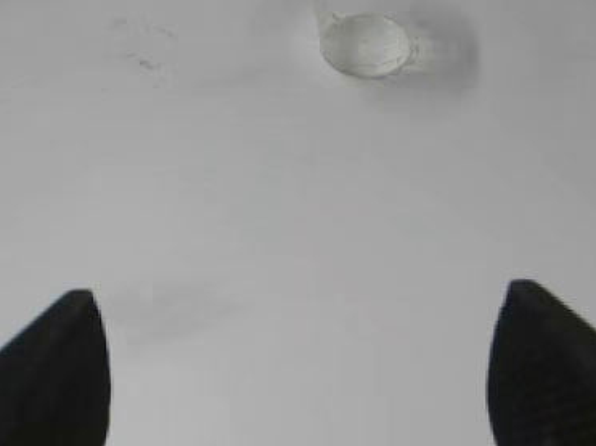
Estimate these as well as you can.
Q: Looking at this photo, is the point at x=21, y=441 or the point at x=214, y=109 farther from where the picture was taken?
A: The point at x=214, y=109.
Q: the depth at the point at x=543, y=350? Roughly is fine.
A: 10cm.
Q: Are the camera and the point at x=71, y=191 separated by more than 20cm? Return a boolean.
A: True
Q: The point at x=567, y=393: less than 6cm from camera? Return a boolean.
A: False
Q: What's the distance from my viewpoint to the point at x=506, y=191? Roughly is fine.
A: 39cm.
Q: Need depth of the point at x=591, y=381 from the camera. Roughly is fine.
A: 9cm.
